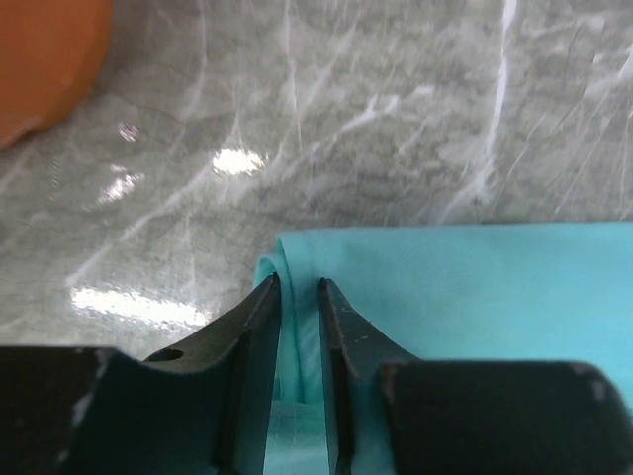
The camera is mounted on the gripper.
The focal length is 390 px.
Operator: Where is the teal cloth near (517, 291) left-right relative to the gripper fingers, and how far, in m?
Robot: right by 0.092
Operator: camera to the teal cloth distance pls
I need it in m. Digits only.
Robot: 0.163
